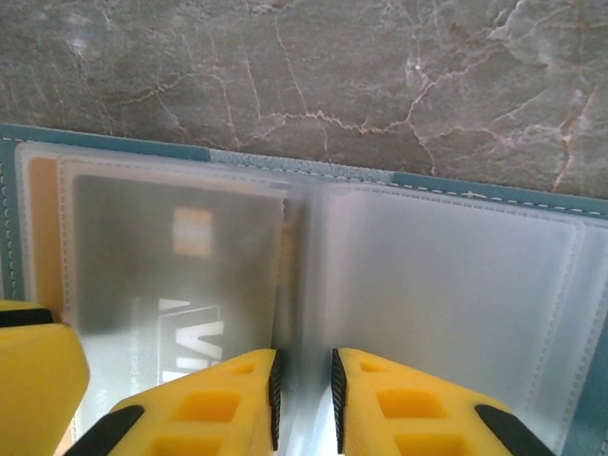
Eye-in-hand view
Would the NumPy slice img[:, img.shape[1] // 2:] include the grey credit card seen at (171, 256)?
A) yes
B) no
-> B)
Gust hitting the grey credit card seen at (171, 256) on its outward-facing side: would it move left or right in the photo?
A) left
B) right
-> B)
